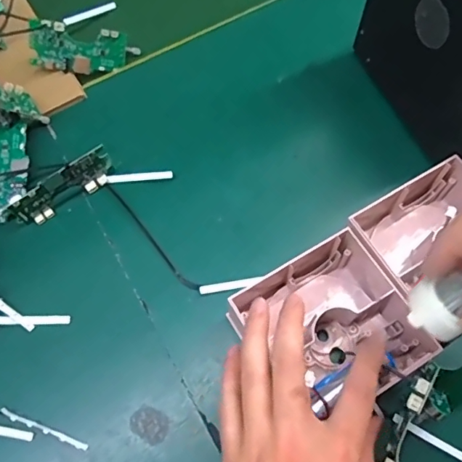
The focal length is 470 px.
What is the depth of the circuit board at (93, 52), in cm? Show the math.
Endpoints: (29, 37), (140, 53)
Physical size ≈ 10.6 cm
Size in the image = √((140 - 29)² + (53 - 37)²) = 112 px
Distance = focal length × physical size / size in the image = 470 × 10.6 / 112 = 44.5 cm
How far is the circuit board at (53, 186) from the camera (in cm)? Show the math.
Endpoints: (5, 220), (108, 157)
Physical size ≈ 9.7 cm
Size in the image = √((108 - 5)² + (220 - 157)²) = 121 px
Distance = focal length × physical size / size in the image = 470 × 9.7 / 121 = 37.7 cm
